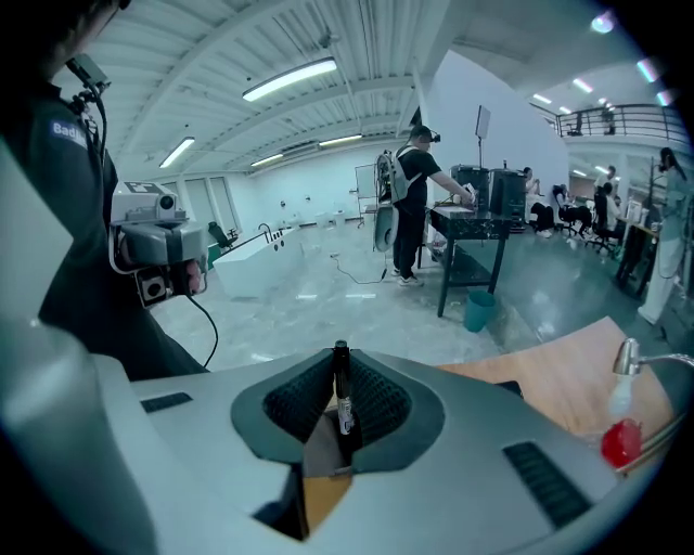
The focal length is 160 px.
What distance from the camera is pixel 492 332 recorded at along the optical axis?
1.048m

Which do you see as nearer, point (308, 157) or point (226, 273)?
point (226, 273)

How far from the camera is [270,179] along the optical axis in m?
5.304

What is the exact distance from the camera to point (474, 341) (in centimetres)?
104.2

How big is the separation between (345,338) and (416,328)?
634 millimetres

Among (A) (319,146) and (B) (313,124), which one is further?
(A) (319,146)

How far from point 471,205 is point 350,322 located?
5.572 feet

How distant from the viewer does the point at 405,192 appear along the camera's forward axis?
134.0 cm

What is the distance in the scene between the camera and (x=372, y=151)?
4.340 meters

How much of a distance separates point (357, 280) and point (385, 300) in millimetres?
606

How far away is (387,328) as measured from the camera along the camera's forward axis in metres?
1.400

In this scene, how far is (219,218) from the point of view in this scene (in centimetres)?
464.6

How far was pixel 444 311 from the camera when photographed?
141.9 cm

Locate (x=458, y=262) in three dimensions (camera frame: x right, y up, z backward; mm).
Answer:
(1113, 109, -1406)

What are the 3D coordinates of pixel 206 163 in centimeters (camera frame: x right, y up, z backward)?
(-385.8, 312.7, -326.4)

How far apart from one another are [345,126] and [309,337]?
4656mm

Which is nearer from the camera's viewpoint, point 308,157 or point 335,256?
point 335,256

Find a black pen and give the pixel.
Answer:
(344,402)
